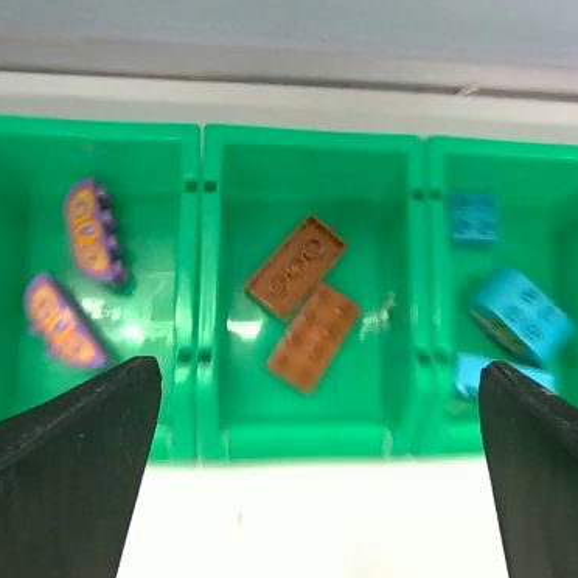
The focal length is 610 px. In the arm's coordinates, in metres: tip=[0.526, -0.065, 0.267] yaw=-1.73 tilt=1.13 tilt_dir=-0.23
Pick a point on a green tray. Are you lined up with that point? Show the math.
Green tray: pixel (199, 311)
Going straight down, the gripper lands at: (266, 420)
Error right in the image ≈ -0.038 m
Error up in the image ≈ 0.049 m
Image right, in the arm's axes = (cos(yaw), sin(yaw)) = (cos(-1.73), sin(-1.73)) = (-0.159, -0.987)
Image up, in the arm's axes = (-sin(yaw), cos(yaw)) = (0.987, -0.159)
Move = error right · image right + error up · image up = -0.038 · (-0.159, -0.987) + 0.049 · (0.987, -0.159) = (0.054, 0.030) m
New position = tip + move = (0.526, -0.065) + (0.054, 0.030) = (0.580, -0.035) m
Distance to move = √(0.054² + 0.030²) = 0.062 m
Lined up (within 0.02 m)? 0.062 ≥ 0.02, so no
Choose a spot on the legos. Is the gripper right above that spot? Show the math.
Legos: pixel (297, 268)
Going straight down, the gripper lands at: (266, 420)
Error right in the image ≈ 0.015 m
Error up in the image ≈ 0.094 m
Image right, in the arm's axes = (cos(yaw), sin(yaw)) = (cos(-1.73), sin(-1.73)) = (-0.159, -0.987)
Image up, in the arm's axes = (-sin(yaw), cos(yaw)) = (0.987, -0.159)
Move = error right · image right + error up · image up = 0.015 · (-0.159, -0.987) + 0.094 · (0.987, -0.159) = (0.090, -0.030) m
New position = tip + move = (0.526, -0.065) + (0.090, -0.030) = (0.616, -0.095) m
Distance to move = √(0.090² + (-0.030)²) = 0.095 m
Lined up (within 0.02 m)? 0.095 ≥ 0.02, so no
